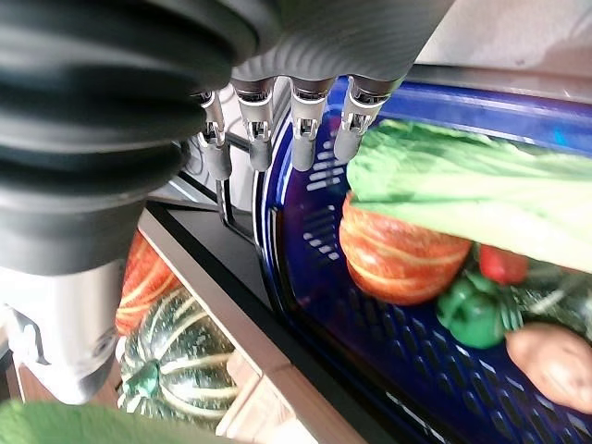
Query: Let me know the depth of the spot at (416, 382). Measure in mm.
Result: 337 mm
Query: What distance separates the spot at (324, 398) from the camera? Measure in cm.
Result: 30 cm
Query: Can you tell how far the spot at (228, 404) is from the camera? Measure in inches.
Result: 13 in
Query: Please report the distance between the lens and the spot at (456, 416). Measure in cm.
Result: 31 cm
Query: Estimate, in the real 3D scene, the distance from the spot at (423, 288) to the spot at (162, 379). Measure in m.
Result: 0.34 m
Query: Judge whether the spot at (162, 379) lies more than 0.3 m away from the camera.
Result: yes
